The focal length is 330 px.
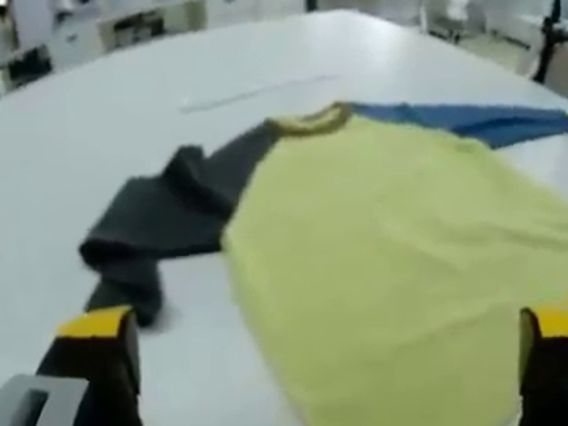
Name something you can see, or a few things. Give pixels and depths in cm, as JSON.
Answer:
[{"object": "collar", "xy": [311, 120], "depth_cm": 45.2}, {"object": "garment", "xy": [415, 259], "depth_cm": 27.3}]

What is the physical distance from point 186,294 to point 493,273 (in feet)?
0.883

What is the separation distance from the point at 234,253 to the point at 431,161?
0.253 meters

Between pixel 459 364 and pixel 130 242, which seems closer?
pixel 459 364

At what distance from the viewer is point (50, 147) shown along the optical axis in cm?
48.6

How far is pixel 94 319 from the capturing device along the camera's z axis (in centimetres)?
9.0

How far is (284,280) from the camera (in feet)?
0.901

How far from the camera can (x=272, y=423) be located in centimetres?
19.0

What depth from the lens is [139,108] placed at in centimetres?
54.5

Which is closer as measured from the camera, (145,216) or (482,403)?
(482,403)

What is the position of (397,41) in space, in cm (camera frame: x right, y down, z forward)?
(28.7, -44.4, 74.4)

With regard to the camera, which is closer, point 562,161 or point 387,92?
point 562,161

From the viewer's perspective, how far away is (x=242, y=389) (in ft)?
0.688

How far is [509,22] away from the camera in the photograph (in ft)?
9.797

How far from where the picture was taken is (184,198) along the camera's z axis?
353 mm

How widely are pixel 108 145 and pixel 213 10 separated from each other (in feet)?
6.504

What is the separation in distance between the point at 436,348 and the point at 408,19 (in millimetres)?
2673

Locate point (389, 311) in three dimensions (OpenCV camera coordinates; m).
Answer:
(0.080, 0.078, 0.242)
